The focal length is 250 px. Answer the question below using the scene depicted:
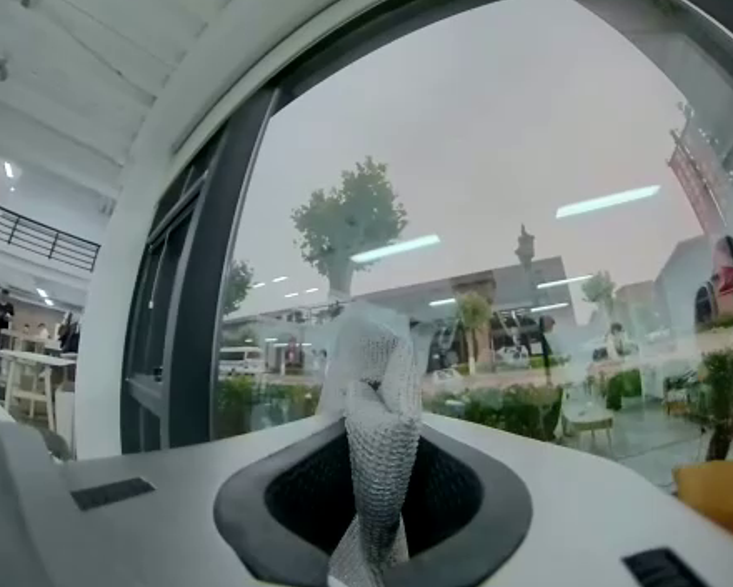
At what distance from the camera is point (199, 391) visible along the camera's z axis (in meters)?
0.620

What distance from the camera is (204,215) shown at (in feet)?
2.318

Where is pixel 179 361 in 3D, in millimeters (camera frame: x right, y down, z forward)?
(-505, 184, 593)

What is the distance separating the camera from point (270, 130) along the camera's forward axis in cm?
93.9

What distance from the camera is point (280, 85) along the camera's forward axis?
1002mm

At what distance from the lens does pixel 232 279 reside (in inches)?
29.85

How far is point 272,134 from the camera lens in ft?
3.058

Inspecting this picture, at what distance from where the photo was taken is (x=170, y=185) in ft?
3.652

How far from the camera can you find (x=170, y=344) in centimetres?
59.4

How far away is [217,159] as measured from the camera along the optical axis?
76.8cm

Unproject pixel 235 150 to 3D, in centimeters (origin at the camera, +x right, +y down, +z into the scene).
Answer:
(-50.2, -52.7, 81.8)

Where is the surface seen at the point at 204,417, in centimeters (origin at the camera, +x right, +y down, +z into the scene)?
(-45.8, 34.9, 61.3)

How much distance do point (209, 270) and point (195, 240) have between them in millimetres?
99
